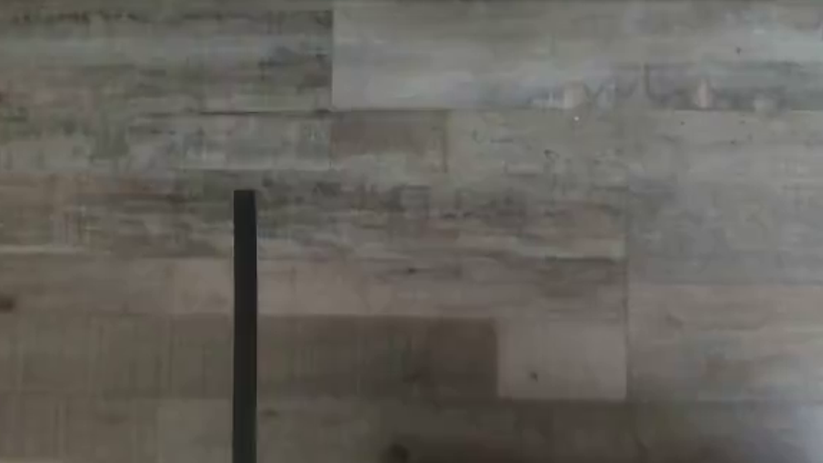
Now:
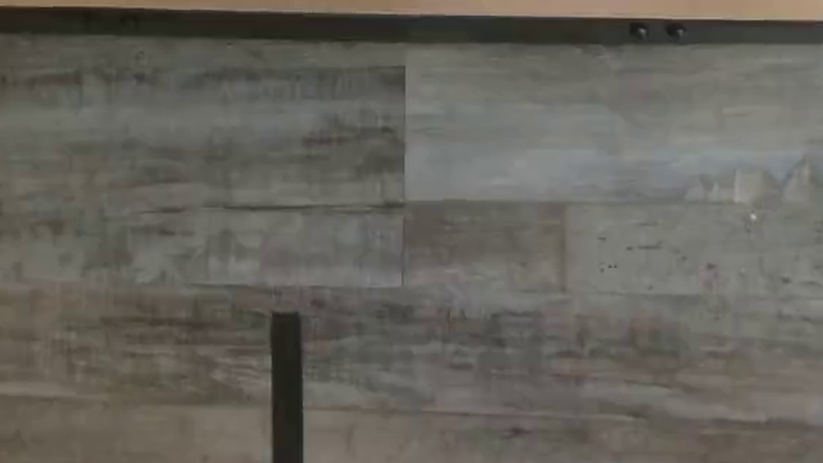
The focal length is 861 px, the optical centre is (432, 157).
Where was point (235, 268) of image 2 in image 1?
[207, 158]
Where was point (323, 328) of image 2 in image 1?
[272, 201]
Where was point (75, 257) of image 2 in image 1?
[84, 150]
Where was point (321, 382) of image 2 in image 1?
[271, 239]
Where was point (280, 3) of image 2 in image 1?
out of view
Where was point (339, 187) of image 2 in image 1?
[283, 98]
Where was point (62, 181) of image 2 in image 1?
[74, 93]
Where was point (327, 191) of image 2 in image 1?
[275, 101]
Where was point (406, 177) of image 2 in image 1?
[333, 91]
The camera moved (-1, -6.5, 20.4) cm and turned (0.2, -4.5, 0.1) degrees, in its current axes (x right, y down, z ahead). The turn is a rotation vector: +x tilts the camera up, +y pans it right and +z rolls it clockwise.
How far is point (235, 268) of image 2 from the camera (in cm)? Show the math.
In image 1: (207, 158)
Lens distortion: small
Corrected for the turn = (207, 158) rotated by (-0.2, 4.5, -0.1) degrees = (278, 161)
Disparity in y = 161 − 268 = -107 px
Pixels from centre = 161 − 157 = 4 px
Depth = (focal length × move down − pixels from centre × move ahead) / disparity = (861 × (-6.5) − 4 × 20.4) / (-107) = (-5596.5 − 81.6) / (-107) = -5678.1 / (-107) = 53.1 cm
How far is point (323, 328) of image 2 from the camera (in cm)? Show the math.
In image 1: (272, 201)
Lens distortion: small
Corrected for the turn = (272, 201) rotated by (-0.2, 4.5, -0.1) degrees = (341, 204)
Disparity in y = 204 − 328 = -124 px
Pixels from centre = 204 − 157 = 47 px
Depth = (focal length × move down − pixels from centre × move ahead) / disparity = (861 × (-6.5) − 47 × 20.4) / (-124) = (-5596.5 − 958.8) / (-124) = -6555.3 / (-124) = 52.9 cm
